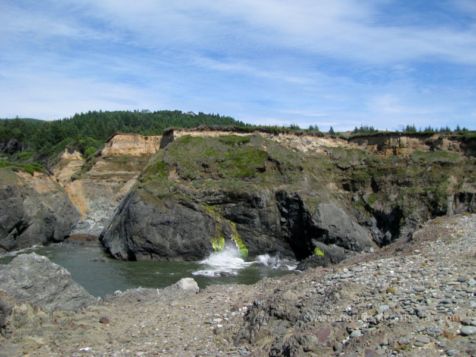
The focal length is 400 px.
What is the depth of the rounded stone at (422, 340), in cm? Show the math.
Edges: (415, 338), (430, 341)
Actual size ≈ 33.5 cm
Size in the image = √((430 - 415)² + (341 - 338)²) = 15 px
Distance from the camera = focal length × actual size / size in the image = 400 × 33.5 / 15 = 893.3 cm
